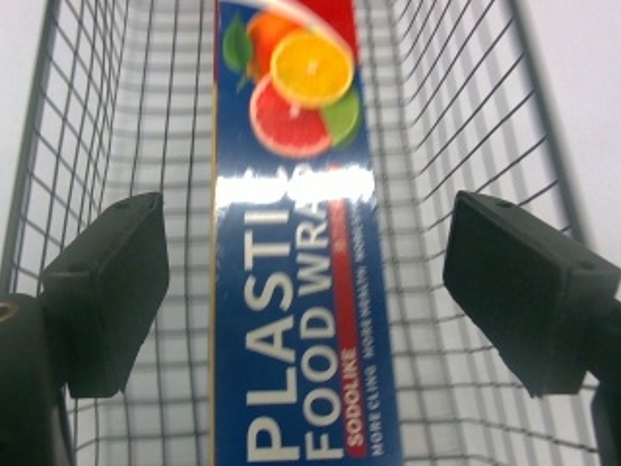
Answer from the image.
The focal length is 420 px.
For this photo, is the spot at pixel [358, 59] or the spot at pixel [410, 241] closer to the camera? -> Comparing the spot at pixel [358, 59] with the spot at pixel [410, 241], the nearer to the camera is the spot at pixel [358, 59].
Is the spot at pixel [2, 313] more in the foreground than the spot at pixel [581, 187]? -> Yes.
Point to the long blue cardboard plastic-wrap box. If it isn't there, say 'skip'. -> [301, 321]
